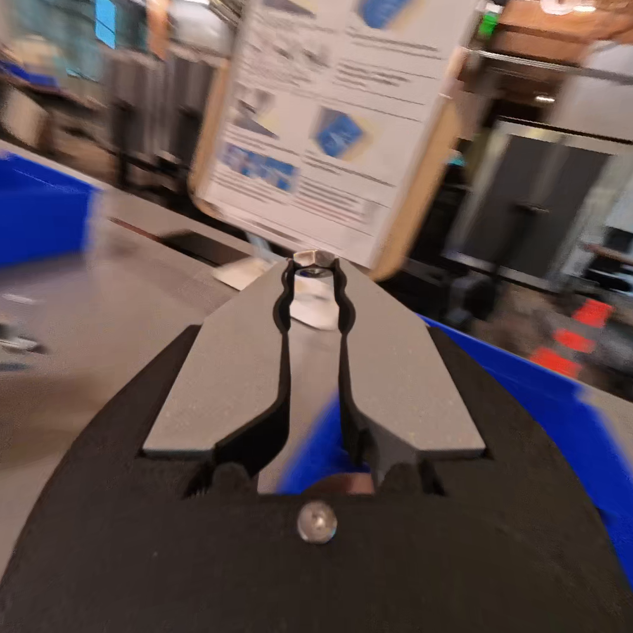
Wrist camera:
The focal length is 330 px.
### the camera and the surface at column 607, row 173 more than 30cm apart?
yep

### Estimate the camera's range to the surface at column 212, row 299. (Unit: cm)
around 50.2cm

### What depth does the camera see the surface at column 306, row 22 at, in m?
around 0.390m

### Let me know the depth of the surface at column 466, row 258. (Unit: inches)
around 30.2in

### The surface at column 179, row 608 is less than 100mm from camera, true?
yep

